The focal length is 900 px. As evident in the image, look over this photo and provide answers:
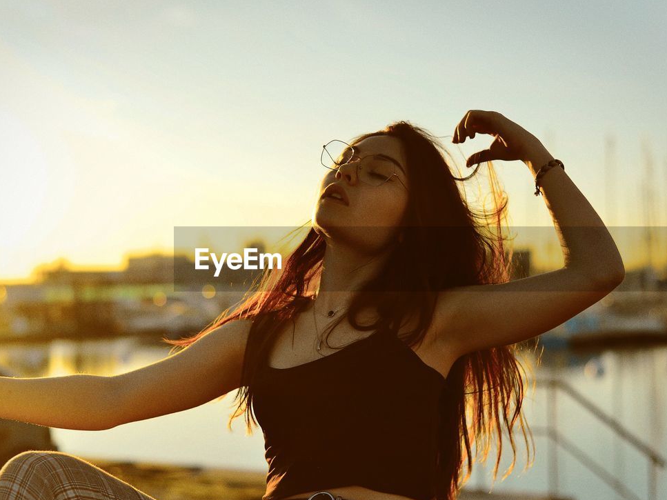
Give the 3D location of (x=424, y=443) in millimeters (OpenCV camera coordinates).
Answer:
(197, 418, 1942)

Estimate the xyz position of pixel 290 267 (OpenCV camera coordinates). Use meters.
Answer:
(-0.12, 0.05, 2.55)

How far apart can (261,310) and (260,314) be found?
0.18ft

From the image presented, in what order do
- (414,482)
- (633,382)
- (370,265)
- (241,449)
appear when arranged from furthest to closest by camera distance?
(633,382)
(241,449)
(370,265)
(414,482)

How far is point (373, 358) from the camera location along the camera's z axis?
1.96 m

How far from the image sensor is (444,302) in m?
2.07

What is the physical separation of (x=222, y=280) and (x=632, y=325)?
67371mm

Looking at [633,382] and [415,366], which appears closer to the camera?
[415,366]

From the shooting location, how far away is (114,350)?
5769 centimetres

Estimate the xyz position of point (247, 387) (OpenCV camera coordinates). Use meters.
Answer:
(-0.20, 0.33, 2.14)

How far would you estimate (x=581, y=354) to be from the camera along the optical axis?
61.6 m

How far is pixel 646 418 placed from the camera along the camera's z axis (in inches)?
1372

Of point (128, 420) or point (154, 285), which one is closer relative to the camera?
point (128, 420)

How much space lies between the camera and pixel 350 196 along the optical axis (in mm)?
2215

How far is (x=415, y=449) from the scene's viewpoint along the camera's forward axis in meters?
1.92

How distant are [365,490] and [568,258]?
661 mm

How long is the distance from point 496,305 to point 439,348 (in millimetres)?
173

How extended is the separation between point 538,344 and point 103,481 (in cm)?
159

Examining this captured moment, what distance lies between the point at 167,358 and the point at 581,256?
3.41 ft

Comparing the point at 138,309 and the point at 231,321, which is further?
the point at 138,309

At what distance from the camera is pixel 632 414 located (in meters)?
35.8

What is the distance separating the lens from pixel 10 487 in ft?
5.74

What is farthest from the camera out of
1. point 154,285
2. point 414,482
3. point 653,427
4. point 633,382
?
point 154,285
